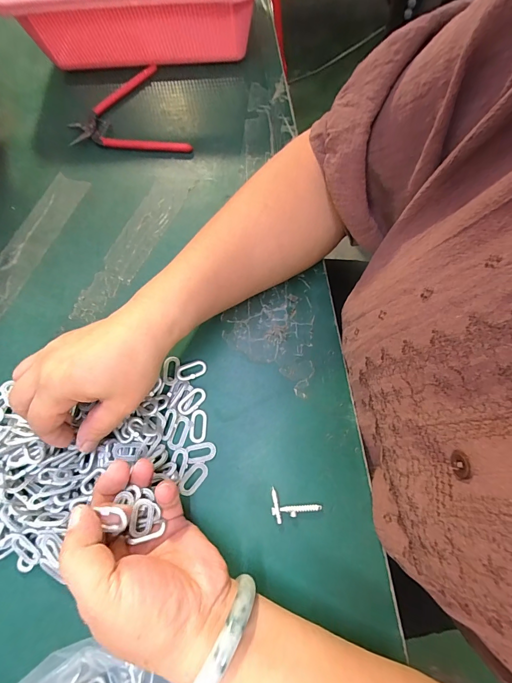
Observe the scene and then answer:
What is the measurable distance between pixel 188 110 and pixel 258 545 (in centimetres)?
45.9

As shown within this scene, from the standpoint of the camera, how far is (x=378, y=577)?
0.761 ft

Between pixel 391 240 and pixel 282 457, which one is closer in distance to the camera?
pixel 391 240

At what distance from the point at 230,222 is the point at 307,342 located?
12.1 cm

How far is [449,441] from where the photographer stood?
174 mm

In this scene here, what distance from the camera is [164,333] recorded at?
0.744 ft

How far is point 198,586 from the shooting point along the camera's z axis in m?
0.182

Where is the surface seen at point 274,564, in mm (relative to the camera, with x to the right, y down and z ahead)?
(13, 162, 237)

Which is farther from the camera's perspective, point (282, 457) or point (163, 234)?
point (163, 234)

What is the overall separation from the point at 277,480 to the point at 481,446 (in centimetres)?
14.5

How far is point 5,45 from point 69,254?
348mm

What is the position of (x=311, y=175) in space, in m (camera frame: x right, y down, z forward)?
(0.043, -0.129, 0.253)

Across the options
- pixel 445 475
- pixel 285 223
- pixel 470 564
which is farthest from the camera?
pixel 285 223

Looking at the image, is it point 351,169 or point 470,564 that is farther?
point 351,169

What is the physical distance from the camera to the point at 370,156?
22.3cm

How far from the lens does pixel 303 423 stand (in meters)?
0.268

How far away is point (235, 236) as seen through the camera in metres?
0.248

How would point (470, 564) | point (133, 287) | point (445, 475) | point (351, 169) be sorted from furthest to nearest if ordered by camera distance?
1. point (133, 287)
2. point (351, 169)
3. point (445, 475)
4. point (470, 564)

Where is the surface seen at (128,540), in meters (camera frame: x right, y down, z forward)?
(-0.083, 0.130, 0.213)

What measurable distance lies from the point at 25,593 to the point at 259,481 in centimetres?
18.9

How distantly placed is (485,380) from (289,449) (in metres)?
0.149

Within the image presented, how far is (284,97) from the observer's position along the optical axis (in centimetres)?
39.0

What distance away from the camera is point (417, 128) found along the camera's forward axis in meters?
0.197
